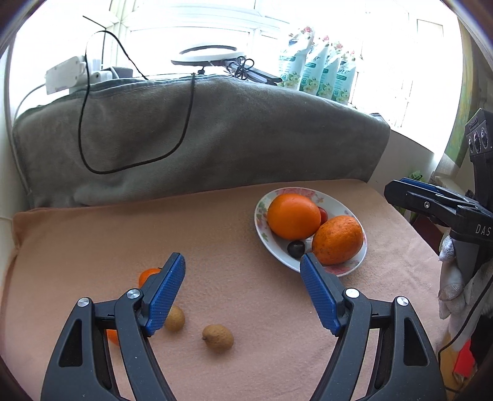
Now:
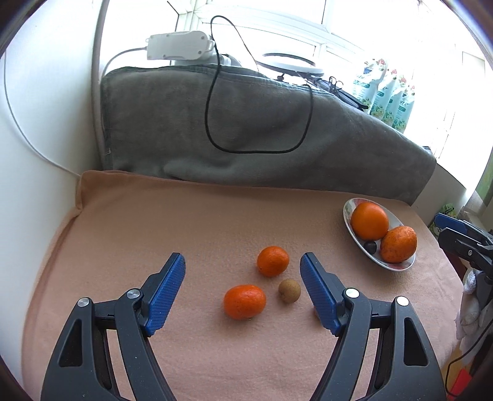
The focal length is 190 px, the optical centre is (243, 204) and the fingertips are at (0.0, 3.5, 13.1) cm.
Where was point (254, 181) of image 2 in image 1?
[148, 194]
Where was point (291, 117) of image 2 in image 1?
[170, 115]
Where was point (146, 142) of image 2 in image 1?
[54, 176]
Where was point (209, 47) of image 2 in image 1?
[82, 69]
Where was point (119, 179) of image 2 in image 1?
[41, 215]
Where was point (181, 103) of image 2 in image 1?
[67, 133]
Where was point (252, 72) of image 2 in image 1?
[122, 81]
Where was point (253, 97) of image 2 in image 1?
[119, 108]
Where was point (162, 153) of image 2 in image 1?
[69, 183]
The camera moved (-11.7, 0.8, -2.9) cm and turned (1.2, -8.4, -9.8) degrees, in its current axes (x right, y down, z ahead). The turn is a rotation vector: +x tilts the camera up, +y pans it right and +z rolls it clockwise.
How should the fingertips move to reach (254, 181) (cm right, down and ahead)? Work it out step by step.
Same point in image 1: (148, 194)
Lens distortion: too large to triangulate
Depth by eye ≈ 31.2 cm
Right of the camera ≈ 1.9 cm
Down from the camera ≈ -3.9 cm
Offset = (right, down, depth) − fingertips = (1.9, -3.9, 31.2) − (0.0, 3.5, 13.1) = (1.9, -7.4, 18.1) cm
Would closing now pinch that exact spot? no
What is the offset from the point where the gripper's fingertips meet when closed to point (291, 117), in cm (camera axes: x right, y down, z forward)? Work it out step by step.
Same point in image 1: (170, 115)
Lens distortion: too large to triangulate
Depth by eye ≈ 25.9 cm
Right of the camera ≈ 7.3 cm
Down from the camera ≈ -13.3 cm
Offset = (right, down, depth) − fingertips = (7.3, -13.3, 25.9) − (0.0, 3.5, 13.1) = (7.3, -16.8, 12.8) cm
Would closing now pinch that exact spot? no
